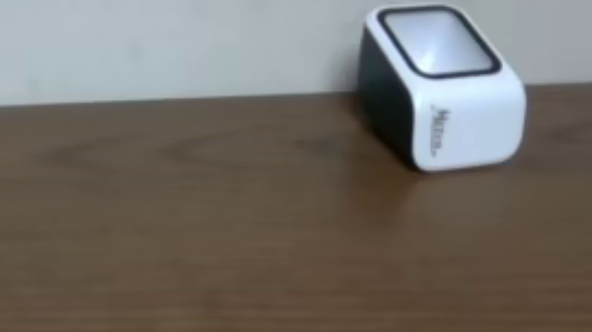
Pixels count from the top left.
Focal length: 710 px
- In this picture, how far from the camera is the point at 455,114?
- The estimated depth of the point at 455,114 from the camera is 50.9 cm.
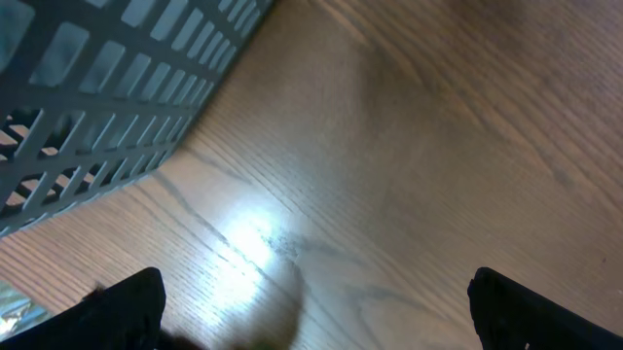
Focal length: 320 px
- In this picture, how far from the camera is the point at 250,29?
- The estimated depth of the point at 250,29 from the camera is 27.3 cm.
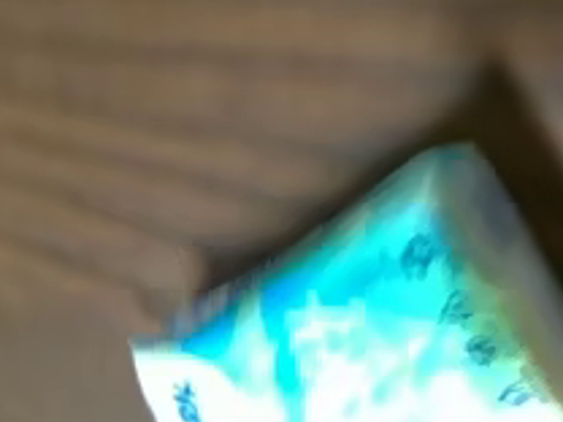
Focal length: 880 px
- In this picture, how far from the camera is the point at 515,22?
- The estimated depth of the point at 515,22 from the camera is 15.1 cm.
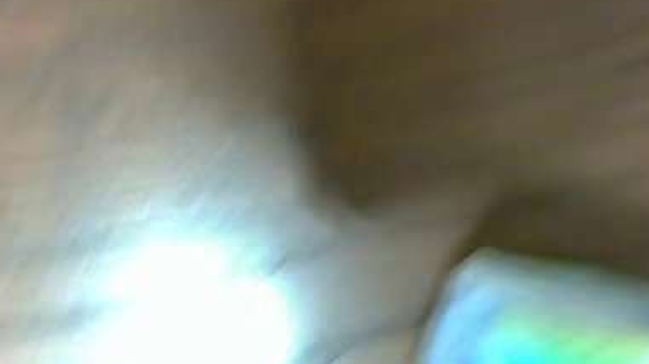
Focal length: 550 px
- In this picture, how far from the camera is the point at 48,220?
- The estimated depth of the point at 48,220 from the camera is 12.5 cm.
